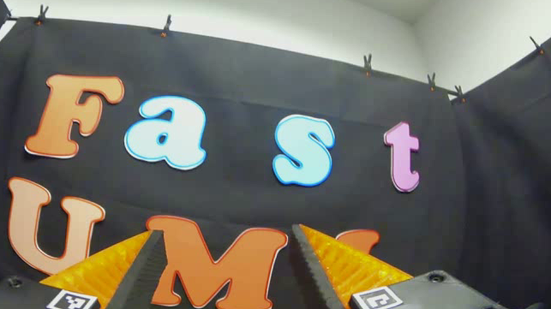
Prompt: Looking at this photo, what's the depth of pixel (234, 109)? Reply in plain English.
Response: Seen from the camera, pixel (234, 109) lies at a depth of 28.8cm.

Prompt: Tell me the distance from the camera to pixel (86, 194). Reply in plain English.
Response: The distance from the camera to pixel (86, 194) comes out to 23.2cm.

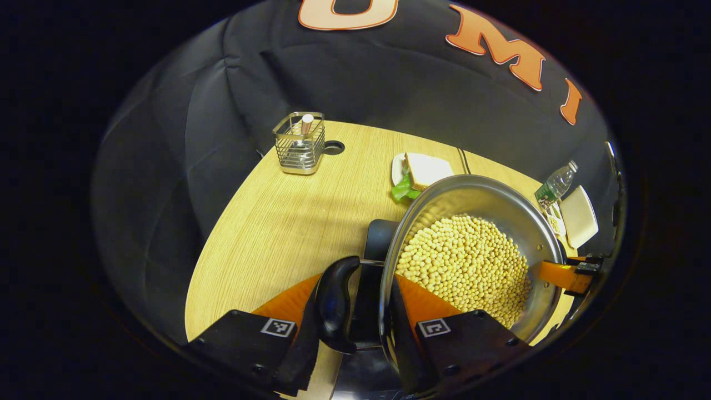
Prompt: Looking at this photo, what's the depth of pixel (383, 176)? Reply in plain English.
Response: Seen from the camera, pixel (383, 176) lies at a depth of 36.3cm.

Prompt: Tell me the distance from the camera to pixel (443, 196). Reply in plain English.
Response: The distance from the camera to pixel (443, 196) comes out to 17.9cm.

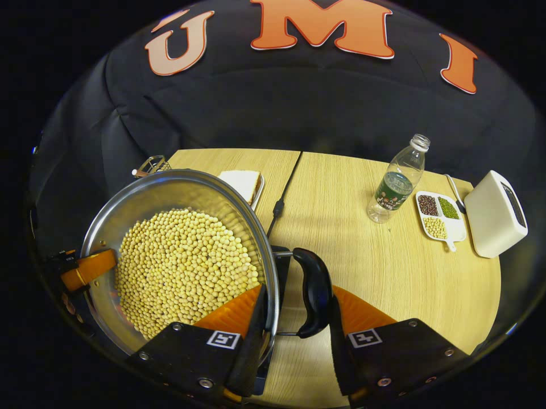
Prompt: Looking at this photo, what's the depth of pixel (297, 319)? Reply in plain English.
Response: Seen from the camera, pixel (297, 319) lies at a depth of 24.7cm.

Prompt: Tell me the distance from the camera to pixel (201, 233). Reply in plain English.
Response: The distance from the camera to pixel (201, 233) comes out to 20.3cm.

